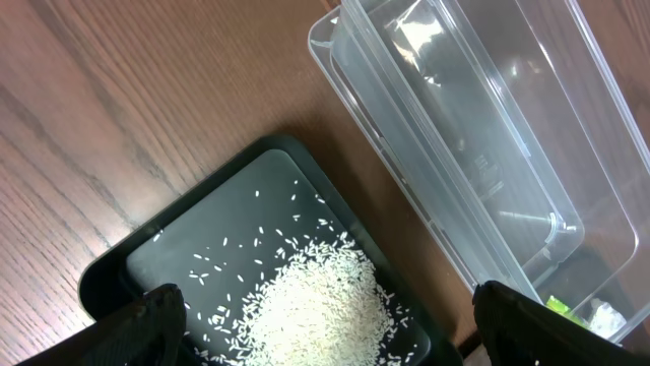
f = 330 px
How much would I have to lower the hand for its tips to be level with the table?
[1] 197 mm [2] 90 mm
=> [1] 197 mm
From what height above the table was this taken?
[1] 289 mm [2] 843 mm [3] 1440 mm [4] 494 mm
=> [1] 289 mm
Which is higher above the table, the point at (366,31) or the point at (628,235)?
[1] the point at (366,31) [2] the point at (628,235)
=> [1] the point at (366,31)
